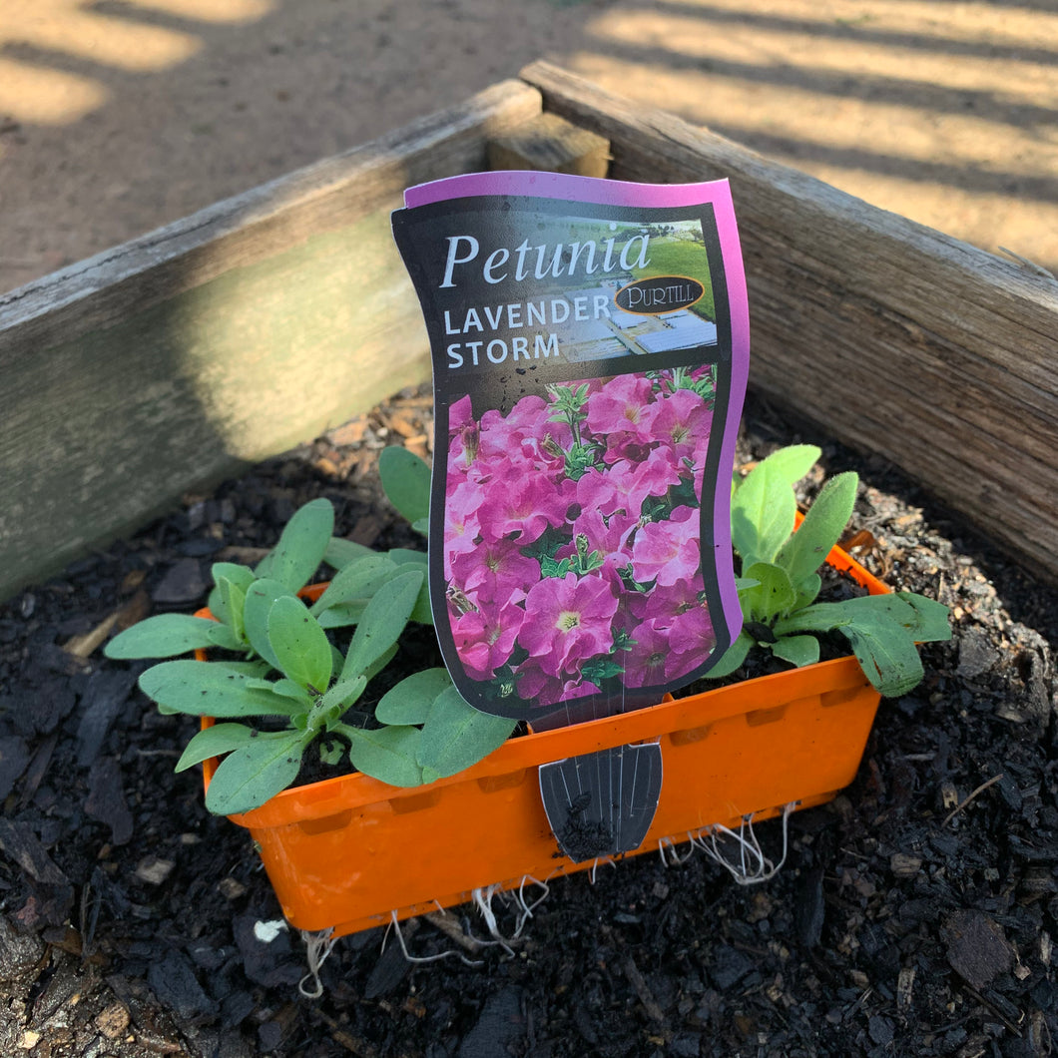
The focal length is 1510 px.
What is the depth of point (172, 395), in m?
0.428
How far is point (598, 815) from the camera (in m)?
0.336
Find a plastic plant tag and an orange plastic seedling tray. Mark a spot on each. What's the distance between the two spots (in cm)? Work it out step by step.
Plastic plant tag: at (579, 434), depth ≈ 30.8 cm
Orange plastic seedling tray: at (506, 817), depth ≈ 34.0 cm
Gap across the image ≈ 8.6 cm
Depth gap = 34.0 - 30.8 = 3.2 cm
Straight-line distance = √(gap across the image² + depth gap²) = √(8.6² + 3.2²) = 9.2 cm
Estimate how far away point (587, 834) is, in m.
0.338
